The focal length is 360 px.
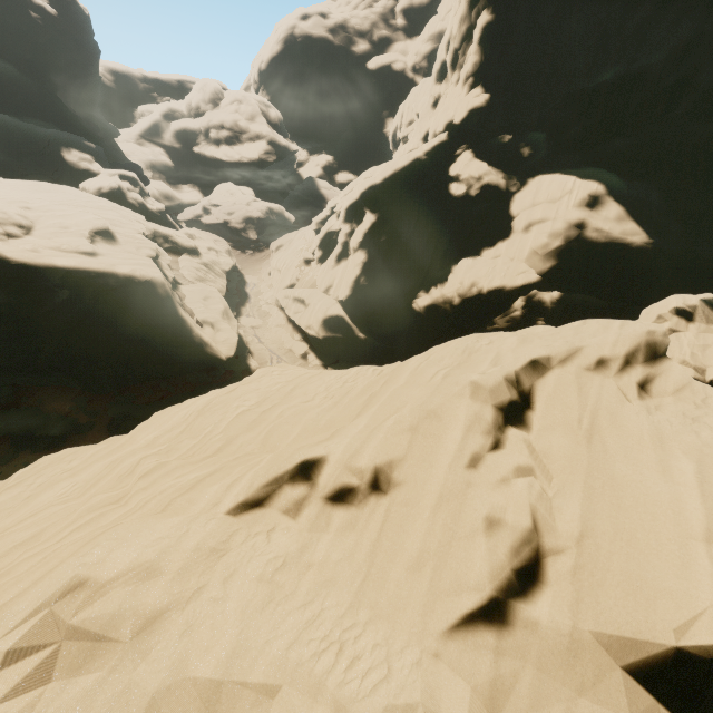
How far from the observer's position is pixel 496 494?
21.1 feet

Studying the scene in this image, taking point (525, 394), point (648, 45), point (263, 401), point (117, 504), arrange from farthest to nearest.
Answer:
point (648, 45) > point (263, 401) > point (117, 504) > point (525, 394)

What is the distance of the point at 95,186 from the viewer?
42.1 meters

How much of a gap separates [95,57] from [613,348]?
8353 centimetres

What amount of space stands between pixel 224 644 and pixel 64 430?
2646 centimetres

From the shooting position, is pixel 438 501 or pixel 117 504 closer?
pixel 438 501

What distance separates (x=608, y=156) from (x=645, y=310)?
17.3 metres

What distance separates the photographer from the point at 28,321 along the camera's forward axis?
23.1 metres

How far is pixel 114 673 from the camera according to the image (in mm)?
4918

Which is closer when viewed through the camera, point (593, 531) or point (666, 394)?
point (593, 531)

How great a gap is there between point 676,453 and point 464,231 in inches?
1155

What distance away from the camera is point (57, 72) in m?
52.7

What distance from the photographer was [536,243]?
27172mm

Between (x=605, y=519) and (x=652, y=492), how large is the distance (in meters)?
0.92

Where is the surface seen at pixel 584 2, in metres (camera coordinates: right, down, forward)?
(17.87, -27.75, 27.97)

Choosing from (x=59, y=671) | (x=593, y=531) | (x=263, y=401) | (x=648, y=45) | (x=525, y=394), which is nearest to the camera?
(x=59, y=671)

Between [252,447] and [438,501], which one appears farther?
[252,447]

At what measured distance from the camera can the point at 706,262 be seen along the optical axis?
2620cm

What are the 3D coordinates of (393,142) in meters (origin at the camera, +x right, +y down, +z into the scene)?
(6.28, -36.09, 60.00)

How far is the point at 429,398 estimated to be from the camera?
781 cm

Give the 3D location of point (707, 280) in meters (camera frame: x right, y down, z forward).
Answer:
(26.13, -5.67, 26.50)

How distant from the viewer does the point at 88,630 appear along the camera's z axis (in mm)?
5125

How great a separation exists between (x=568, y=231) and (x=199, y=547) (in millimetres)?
30026
